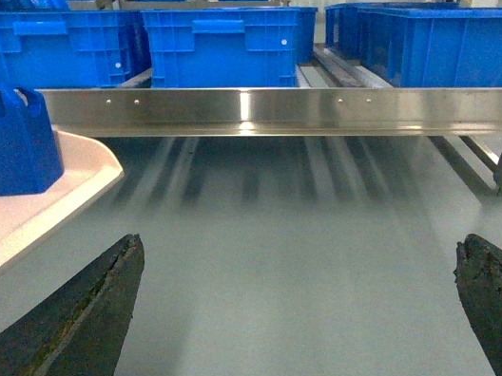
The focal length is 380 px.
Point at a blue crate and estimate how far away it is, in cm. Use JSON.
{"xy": [208, 47], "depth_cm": 75.4}
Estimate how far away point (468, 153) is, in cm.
129.6
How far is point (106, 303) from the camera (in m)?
0.08
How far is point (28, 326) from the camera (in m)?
0.07
